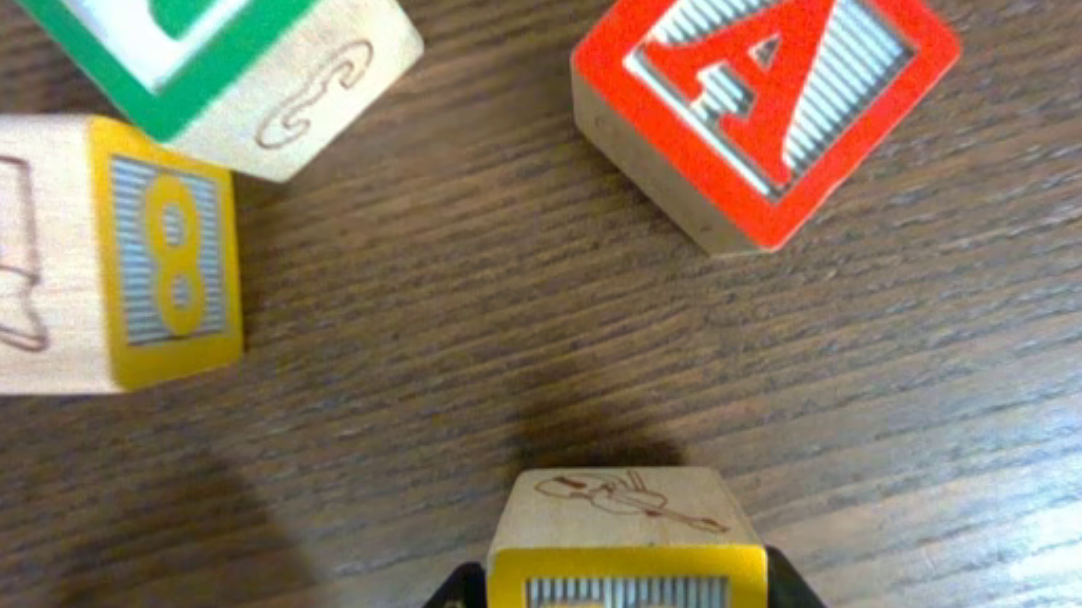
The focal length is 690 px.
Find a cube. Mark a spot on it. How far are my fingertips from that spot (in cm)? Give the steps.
Where the fingertips would meet: at (594, 598), depth ≈ 9.5 cm
Cube: at (83, 277), depth ≈ 7.4 cm
Forward = object depth − fingertip depth = 7.4 − 9.5 = -2.1 cm
Right of the fingertips ≈ -5.5 cm
Down from the fingertips ≈ -4.2 cm
Distance = √(forward² + right² + down²) = √((-2.1)² + (-5.5)² + (-4.2)²) = 7.2 cm
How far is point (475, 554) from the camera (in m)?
0.110
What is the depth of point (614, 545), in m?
0.074
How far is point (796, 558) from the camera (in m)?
0.111
